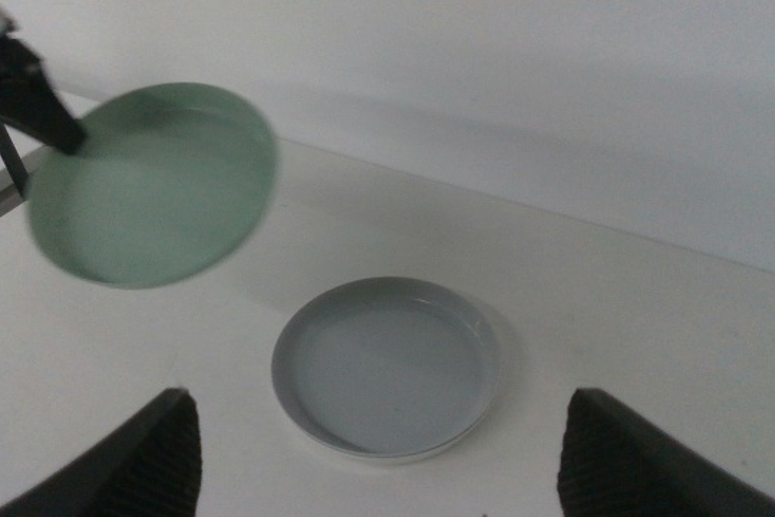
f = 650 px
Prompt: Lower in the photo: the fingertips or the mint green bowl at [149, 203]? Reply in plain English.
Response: In the photo, the fingertips appear lower than the mint green bowl at [149, 203].

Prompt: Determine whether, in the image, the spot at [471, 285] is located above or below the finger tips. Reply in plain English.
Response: The spot at [471, 285] appears above the finger tips in the image.

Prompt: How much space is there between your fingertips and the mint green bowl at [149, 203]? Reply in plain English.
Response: I'd put it at 38.9 cm.

